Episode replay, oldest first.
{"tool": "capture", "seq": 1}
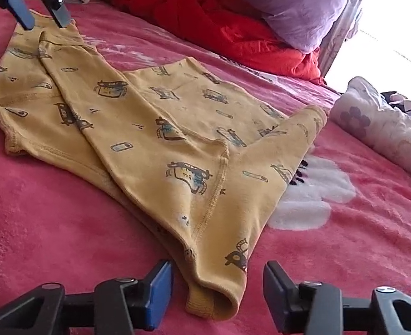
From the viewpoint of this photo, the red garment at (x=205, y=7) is 69.1 cm away.
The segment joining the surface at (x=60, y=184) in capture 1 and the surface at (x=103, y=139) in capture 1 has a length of 5.5 cm.
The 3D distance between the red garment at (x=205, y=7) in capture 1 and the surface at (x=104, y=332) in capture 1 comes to 73.6 cm.
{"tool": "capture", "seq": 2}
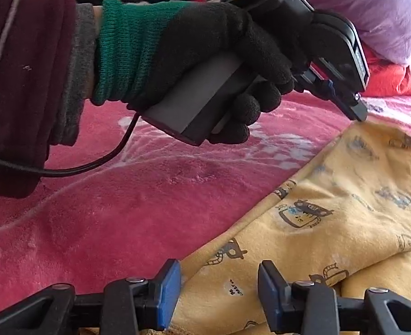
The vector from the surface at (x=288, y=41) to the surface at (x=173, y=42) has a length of 8.1 cm.
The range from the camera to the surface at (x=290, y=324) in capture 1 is 8.9 cm.
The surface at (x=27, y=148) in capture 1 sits 18.4 cm from the camera.
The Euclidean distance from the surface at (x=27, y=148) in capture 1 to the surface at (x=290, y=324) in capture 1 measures 17.3 cm.
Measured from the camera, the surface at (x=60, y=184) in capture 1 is 18.0 cm away.
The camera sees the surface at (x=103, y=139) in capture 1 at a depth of 22.6 cm.
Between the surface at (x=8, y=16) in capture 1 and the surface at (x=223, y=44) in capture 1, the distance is 42.3 cm.
